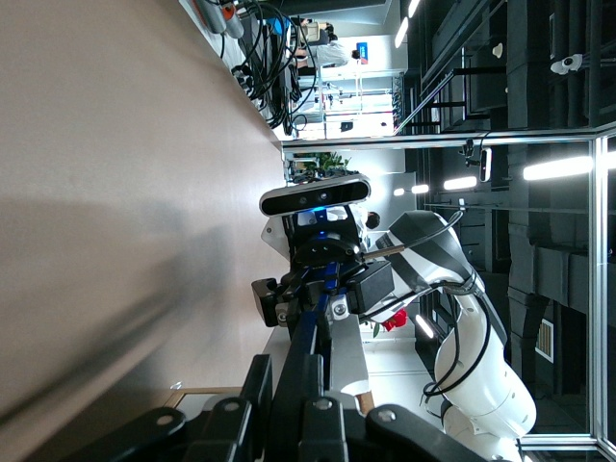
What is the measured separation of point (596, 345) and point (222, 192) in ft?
5.055

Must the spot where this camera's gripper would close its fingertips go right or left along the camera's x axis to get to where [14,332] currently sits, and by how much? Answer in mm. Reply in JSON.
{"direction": "left", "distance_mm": 153}

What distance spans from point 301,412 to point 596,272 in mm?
1656

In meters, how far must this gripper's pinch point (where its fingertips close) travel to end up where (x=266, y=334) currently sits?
0.791

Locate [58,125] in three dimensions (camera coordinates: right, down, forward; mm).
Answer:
(-166, -72, 243)

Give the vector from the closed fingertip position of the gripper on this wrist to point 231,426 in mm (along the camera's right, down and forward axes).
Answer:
(-13, -7, -57)

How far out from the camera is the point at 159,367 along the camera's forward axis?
1.206 ft

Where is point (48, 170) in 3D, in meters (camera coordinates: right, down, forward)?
(-0.166, -0.041, 0.234)

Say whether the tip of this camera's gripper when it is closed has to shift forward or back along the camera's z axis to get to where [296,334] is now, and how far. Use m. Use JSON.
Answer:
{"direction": "forward", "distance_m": 0.024}

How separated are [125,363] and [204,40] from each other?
1.521 feet

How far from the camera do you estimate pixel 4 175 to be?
202 millimetres

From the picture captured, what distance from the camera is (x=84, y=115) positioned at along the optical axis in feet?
0.886

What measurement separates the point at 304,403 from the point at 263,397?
0.017 metres

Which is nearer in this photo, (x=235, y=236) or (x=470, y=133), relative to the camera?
(x=235, y=236)

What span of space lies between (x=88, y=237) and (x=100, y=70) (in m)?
0.134

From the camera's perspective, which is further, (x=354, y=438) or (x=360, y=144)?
(x=360, y=144)

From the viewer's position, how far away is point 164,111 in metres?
0.402

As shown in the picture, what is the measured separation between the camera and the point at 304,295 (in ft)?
0.937

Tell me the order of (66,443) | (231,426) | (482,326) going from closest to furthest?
1. (231,426)
2. (66,443)
3. (482,326)

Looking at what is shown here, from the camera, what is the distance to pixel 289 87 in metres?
1.180

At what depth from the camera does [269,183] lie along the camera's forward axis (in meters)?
1.085

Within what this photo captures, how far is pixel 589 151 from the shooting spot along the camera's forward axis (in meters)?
1.384

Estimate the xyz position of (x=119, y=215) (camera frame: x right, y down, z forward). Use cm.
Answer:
(-16.0, -1.7, 31.1)

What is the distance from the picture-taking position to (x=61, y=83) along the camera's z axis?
248mm

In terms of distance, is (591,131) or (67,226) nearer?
(67,226)

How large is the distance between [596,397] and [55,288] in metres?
1.833

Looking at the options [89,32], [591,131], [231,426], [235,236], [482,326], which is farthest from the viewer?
[591,131]
